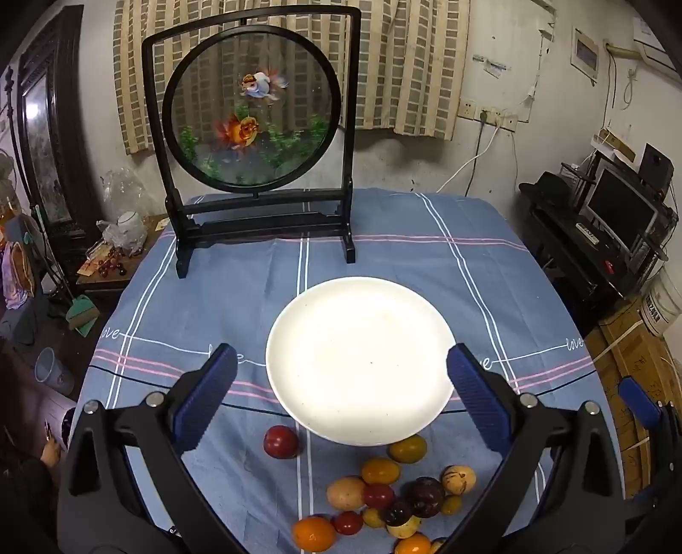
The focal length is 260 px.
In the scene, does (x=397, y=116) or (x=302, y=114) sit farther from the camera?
(x=397, y=116)

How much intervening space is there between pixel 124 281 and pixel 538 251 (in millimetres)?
2082

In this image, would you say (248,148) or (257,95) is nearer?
(257,95)

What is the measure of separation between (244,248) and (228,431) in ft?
1.154

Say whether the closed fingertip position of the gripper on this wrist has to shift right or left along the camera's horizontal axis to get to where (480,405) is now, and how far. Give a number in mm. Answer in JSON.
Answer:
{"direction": "right", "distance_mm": 50}

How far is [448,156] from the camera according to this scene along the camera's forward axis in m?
1.047

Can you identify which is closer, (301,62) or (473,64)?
(301,62)

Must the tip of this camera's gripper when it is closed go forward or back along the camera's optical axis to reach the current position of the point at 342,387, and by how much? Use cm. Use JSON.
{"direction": "forward", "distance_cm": 18.4}

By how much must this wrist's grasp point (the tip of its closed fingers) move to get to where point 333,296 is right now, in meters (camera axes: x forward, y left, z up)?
(0.272, 0.010, -0.006)

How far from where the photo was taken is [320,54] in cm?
29.4

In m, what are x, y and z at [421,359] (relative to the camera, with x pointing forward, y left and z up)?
(0.341, -0.114, -0.125)

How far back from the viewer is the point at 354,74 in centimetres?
32.1

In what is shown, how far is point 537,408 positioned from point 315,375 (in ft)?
0.979

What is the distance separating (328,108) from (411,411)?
45.6 cm

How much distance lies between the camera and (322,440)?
26.7cm

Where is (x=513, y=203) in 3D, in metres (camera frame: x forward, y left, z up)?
(1.206, -0.973, 0.376)

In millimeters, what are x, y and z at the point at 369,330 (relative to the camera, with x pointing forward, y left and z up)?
(376, -42, -89)

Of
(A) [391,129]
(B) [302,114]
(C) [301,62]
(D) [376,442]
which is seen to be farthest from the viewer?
(A) [391,129]

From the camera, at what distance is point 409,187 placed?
1.172m

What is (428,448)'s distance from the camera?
0.833 ft

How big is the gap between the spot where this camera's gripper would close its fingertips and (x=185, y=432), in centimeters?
8.8

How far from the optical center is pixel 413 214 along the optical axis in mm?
591

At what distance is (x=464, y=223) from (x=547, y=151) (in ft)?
3.386

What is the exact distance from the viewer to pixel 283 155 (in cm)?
40.9

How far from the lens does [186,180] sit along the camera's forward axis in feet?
3.443

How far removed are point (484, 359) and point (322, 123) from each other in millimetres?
453

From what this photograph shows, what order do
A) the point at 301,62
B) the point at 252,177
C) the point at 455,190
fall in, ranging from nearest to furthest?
the point at 301,62, the point at 252,177, the point at 455,190
